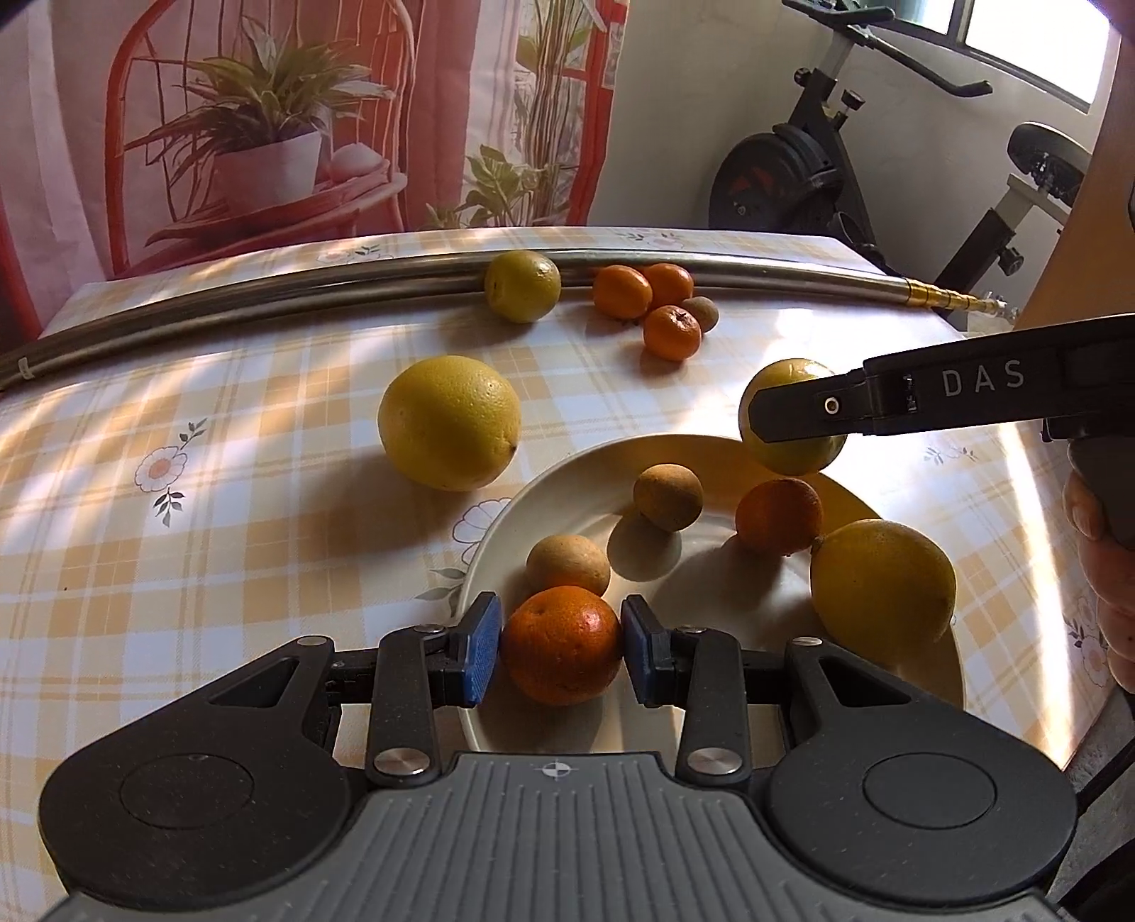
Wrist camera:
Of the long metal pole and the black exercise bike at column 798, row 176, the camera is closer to the long metal pole.
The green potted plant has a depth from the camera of 16.9 inches.
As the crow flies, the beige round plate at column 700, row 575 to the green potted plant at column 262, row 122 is 24.9 inches.
